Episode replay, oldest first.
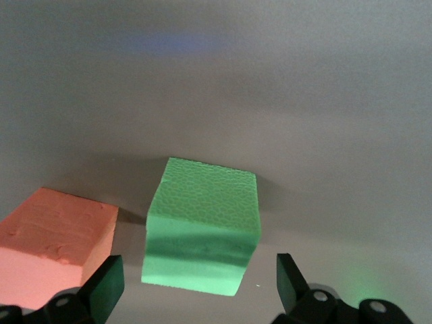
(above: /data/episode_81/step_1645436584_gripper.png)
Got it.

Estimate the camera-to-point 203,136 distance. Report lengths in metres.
0.169 metres
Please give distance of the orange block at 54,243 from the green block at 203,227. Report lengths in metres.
0.108 metres
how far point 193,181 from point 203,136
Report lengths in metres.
0.031 metres
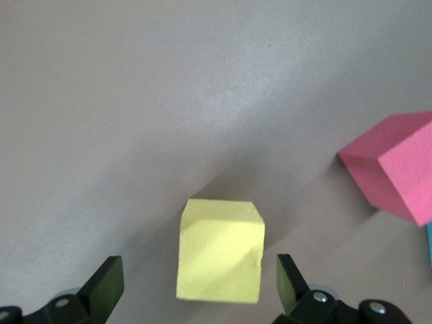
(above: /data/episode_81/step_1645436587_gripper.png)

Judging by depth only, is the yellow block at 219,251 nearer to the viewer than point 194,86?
yes
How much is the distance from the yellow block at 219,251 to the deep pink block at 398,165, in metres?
0.135 metres
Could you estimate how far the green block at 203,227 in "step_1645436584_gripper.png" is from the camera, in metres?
0.127 metres
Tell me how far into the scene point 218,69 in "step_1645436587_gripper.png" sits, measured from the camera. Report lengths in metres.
0.226 metres
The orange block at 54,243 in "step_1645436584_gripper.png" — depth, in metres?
0.167 metres
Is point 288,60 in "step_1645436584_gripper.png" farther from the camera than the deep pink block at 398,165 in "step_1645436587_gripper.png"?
no
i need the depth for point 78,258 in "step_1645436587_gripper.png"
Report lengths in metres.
0.243 metres
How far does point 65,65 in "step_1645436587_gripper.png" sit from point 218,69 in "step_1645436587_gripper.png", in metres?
0.133 metres
